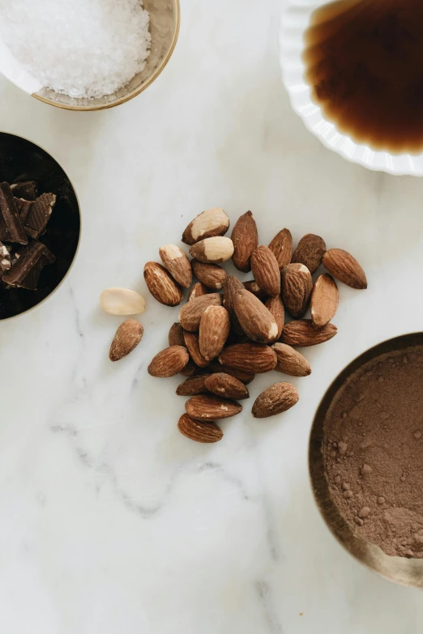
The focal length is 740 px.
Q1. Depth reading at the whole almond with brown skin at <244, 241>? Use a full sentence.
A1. The distance from the camera to the whole almond with brown skin at <244, 241> is 28 centimeters.

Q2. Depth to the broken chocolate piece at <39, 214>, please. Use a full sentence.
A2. The camera is separated from the broken chocolate piece at <39, 214> by 27 centimeters.

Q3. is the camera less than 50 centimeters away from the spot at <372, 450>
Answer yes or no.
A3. Yes.

